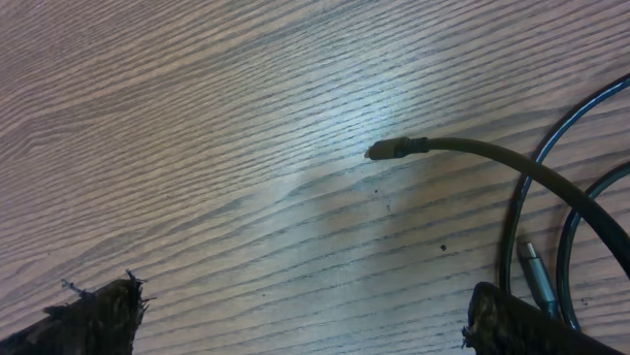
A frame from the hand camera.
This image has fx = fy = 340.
is the small dark plug located at 382,150 nearer to camera compared to the point at 71,93
[a] Yes [b] No
Answer: [a] Yes
the small silver-tipped connector located at 532,265 further than 90 mm from cam
[a] No [b] Yes
Answer: [b] Yes
The point at 595,196 is how far from the camera?
[a] 268 mm [b] 94 mm [c] 451 mm [d] 159 mm
Answer: [d] 159 mm
